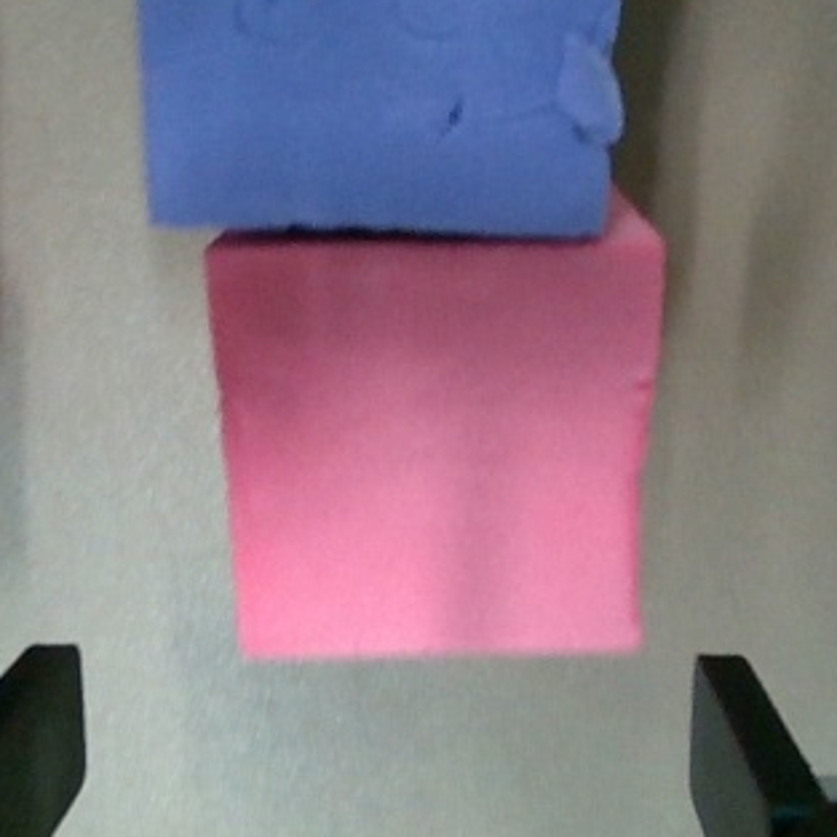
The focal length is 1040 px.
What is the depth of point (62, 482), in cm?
20.4
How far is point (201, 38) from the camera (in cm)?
12.4
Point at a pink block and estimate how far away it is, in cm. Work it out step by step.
Pixel: (437, 399)
Opposite edges: (227, 460), (647, 422)
Span in pixels = √((647 - 227)² + (460 - 422)²) = 422 px
Real span ≈ 5.6 cm
Distance = focal length · real span / span in pixels = 1040 · 5.6 / 422 = 13.8 cm
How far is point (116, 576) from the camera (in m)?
0.210
